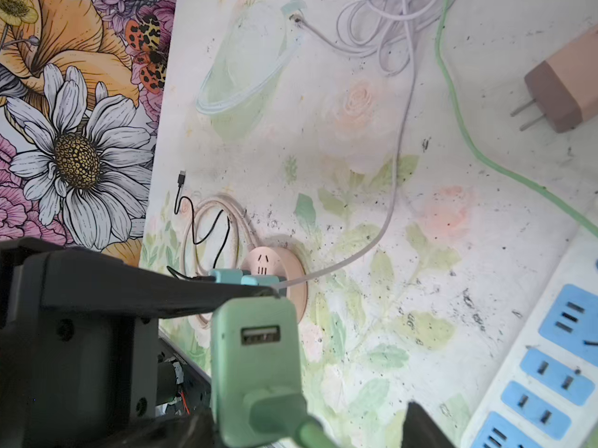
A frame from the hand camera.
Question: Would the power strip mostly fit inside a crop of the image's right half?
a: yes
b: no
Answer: a

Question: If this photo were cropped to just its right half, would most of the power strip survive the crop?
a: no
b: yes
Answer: b

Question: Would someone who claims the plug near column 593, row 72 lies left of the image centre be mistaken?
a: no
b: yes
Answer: b

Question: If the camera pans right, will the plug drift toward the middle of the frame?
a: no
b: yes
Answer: b

